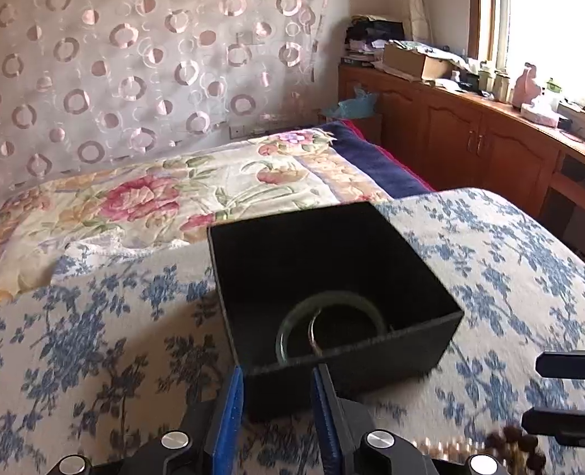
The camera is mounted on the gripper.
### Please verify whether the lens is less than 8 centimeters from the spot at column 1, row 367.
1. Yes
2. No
2

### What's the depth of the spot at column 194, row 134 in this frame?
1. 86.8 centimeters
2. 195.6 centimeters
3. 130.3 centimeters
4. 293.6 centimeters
2

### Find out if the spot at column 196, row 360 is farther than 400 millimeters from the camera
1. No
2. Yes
1

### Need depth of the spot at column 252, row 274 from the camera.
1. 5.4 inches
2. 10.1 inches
2

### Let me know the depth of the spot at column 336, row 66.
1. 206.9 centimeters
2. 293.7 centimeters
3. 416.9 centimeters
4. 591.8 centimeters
1

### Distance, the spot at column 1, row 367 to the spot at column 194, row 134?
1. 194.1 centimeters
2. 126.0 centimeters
1

